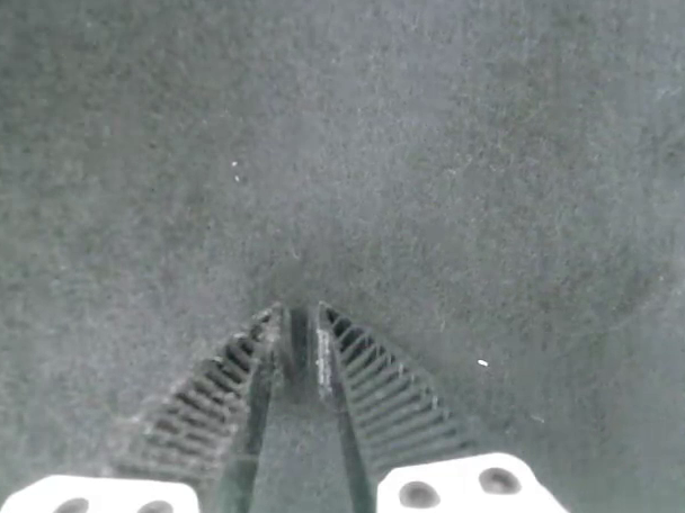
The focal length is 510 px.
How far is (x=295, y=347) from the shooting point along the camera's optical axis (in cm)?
12.3

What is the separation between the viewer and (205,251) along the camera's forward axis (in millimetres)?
118

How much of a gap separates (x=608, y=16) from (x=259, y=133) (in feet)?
0.297

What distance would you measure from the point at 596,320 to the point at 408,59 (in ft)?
0.271

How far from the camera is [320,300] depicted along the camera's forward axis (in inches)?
4.89

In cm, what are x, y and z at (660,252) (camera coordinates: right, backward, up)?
(8.4, -13.7, 0.1)

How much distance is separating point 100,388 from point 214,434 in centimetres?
4.8

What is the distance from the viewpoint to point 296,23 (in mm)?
116

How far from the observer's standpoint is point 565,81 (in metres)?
0.128

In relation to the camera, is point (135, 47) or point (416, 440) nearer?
point (416, 440)

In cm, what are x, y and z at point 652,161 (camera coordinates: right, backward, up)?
(7.9, -13.4, 2.4)

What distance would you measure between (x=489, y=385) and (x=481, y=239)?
0.038 m

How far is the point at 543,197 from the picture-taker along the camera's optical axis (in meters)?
0.130

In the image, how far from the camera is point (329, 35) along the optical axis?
11.7 centimetres

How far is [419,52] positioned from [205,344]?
0.086 metres

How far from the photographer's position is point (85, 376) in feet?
0.385

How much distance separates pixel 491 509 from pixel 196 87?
0.099 metres

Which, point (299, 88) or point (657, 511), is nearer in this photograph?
point (299, 88)

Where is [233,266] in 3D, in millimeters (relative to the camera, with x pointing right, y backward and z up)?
(-26, -120, -2)

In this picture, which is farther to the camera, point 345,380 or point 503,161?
point 503,161

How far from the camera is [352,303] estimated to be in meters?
0.125

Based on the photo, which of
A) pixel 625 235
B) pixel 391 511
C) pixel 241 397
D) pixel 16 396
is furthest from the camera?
pixel 625 235

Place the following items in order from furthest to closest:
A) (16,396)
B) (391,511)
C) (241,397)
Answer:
(16,396) → (241,397) → (391,511)
